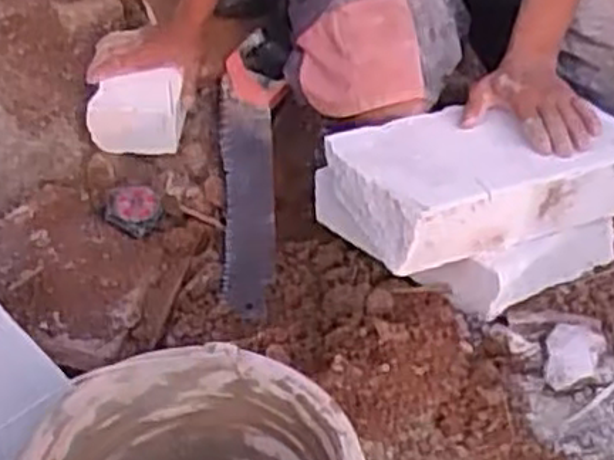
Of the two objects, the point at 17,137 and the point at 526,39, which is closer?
the point at 526,39

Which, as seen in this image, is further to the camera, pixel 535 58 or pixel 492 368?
pixel 535 58

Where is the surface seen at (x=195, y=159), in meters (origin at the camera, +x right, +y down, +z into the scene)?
(-0.161, -0.101, 1.343)

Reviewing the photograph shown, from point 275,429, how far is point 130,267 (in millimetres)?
464

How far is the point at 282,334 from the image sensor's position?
1.03 meters

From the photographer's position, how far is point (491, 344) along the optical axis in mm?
991

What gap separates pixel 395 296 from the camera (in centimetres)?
105.7

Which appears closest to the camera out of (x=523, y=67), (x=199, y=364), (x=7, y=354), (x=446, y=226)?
(x=199, y=364)

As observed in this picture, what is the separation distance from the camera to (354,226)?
1.08 metres

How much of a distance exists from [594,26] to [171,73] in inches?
21.76

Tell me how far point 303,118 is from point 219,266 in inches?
11.93

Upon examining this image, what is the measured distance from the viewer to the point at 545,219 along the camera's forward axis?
3.399ft

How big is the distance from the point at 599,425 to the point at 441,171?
313 millimetres

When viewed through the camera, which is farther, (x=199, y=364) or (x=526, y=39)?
(x=526, y=39)

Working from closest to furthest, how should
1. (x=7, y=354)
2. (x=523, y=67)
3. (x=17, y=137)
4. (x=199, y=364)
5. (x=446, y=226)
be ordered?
(x=199, y=364), (x=7, y=354), (x=446, y=226), (x=523, y=67), (x=17, y=137)

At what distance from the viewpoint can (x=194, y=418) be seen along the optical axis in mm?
769

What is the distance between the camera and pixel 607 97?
127.7cm

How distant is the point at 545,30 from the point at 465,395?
1.555ft

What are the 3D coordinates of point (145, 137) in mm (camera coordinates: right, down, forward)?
(-221, -127, 1268)

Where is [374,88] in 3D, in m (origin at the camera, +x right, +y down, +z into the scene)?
(0.080, -0.172, 1.167)

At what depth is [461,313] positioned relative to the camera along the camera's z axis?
1.03m

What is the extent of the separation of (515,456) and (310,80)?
21.25 inches

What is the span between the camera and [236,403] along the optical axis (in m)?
0.76
